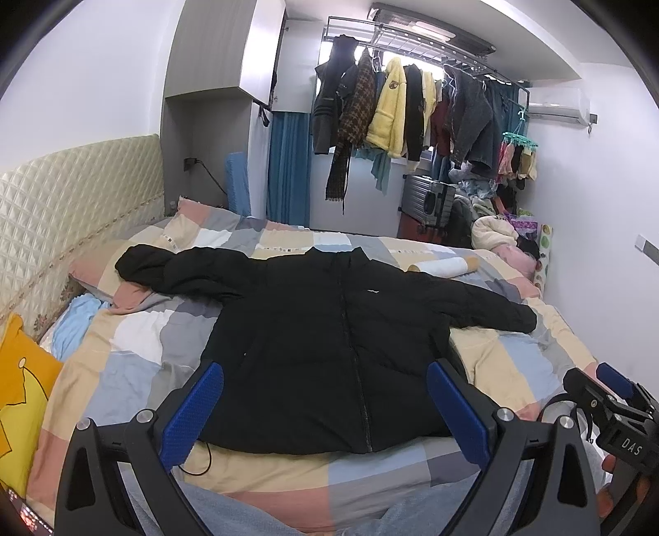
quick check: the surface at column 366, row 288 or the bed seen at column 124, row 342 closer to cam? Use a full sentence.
Of the two, the surface at column 366, row 288 and the bed seen at column 124, row 342, the one nearest the camera is the bed seen at column 124, row 342.

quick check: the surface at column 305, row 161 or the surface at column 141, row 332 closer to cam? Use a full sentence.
Of the two, the surface at column 305, row 161 and the surface at column 141, row 332, the one nearest the camera is the surface at column 141, row 332.

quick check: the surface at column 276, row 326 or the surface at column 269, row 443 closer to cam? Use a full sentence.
Of the two, the surface at column 276, row 326 and the surface at column 269, row 443, the one nearest the camera is the surface at column 269, row 443.

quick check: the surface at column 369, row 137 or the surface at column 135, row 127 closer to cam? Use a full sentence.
Of the two, the surface at column 369, row 137 and the surface at column 135, row 127, the one nearest the camera is the surface at column 135, row 127.

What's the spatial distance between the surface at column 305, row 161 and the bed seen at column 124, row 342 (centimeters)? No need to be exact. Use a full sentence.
The actual distance between the surface at column 305, row 161 and the bed seen at column 124, row 342 is close to 219cm.

